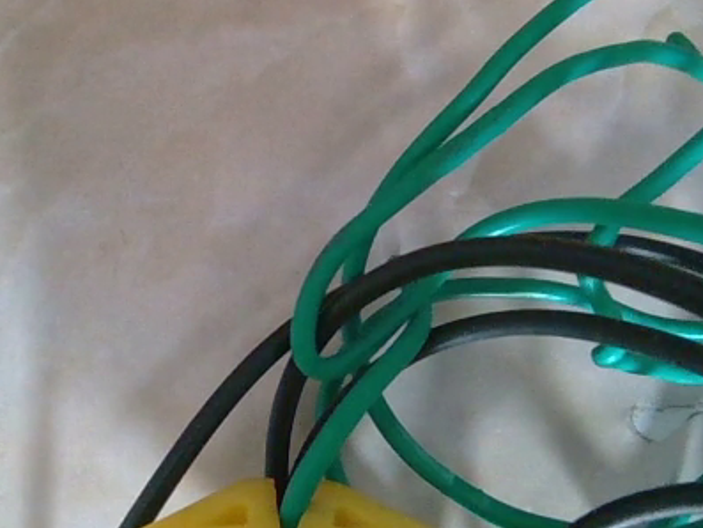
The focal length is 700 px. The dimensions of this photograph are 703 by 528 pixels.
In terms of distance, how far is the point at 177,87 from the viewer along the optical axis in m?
0.11

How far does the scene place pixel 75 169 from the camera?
108 millimetres

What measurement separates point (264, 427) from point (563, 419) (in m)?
0.04

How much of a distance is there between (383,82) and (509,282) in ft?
0.13

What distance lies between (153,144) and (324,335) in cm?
4.8

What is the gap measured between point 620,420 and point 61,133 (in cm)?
9.8

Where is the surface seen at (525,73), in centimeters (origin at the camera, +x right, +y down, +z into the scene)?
(3.0, -3.3, 12.4)

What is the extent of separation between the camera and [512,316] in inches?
3.59

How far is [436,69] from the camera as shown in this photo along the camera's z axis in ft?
0.40

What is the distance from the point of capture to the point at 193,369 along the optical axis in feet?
0.33

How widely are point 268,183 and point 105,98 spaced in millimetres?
31

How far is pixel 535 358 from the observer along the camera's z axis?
110 mm

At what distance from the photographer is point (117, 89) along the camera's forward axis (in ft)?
0.37

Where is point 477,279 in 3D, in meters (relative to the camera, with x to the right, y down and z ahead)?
(0.019, 0.002, 0.109)

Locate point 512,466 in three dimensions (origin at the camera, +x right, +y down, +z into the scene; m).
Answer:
(0.023, 0.030, 0.105)

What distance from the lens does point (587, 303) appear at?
0.358ft

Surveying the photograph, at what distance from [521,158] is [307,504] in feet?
0.22

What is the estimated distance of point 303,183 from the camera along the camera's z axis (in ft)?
0.37
